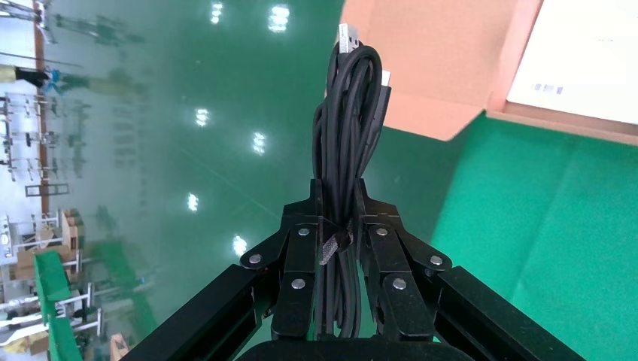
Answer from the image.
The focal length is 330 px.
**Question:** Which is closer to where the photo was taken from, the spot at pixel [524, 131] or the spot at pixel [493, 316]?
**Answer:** spot at pixel [493, 316]

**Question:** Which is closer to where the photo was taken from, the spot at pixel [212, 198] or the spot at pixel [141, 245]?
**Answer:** spot at pixel [212, 198]

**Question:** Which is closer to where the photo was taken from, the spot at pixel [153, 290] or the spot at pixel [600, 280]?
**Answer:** spot at pixel [600, 280]

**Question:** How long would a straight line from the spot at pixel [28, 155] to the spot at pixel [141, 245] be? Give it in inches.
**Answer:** 115.6

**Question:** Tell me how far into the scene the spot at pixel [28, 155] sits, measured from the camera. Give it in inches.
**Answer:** 125.8

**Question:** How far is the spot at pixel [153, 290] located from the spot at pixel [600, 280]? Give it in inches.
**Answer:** 53.3

